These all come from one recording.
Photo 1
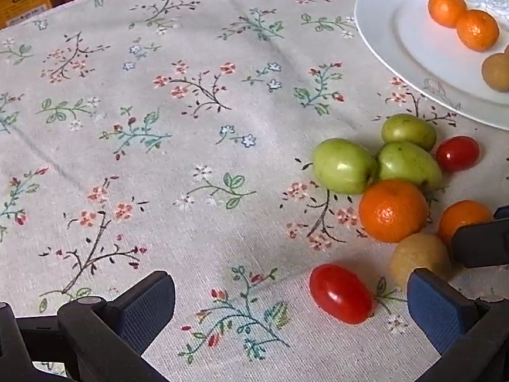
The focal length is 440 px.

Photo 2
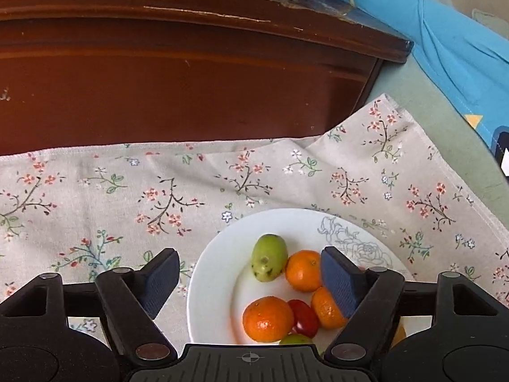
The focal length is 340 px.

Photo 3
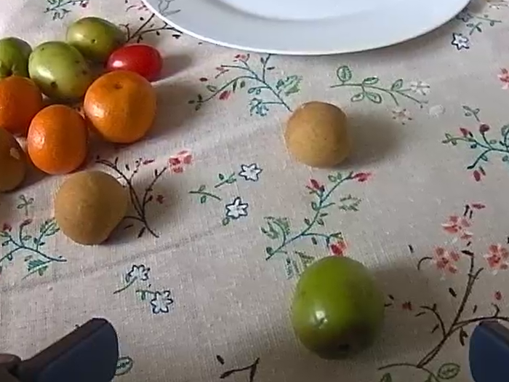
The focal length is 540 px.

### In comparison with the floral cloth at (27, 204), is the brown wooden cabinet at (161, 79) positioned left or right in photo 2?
right

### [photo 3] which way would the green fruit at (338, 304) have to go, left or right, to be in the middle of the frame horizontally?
left

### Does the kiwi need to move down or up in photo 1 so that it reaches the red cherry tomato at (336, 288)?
down

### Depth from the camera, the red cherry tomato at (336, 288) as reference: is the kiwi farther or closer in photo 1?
farther

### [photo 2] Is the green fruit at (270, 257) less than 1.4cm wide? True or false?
false

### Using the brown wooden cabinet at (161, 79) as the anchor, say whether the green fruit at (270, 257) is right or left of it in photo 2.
right

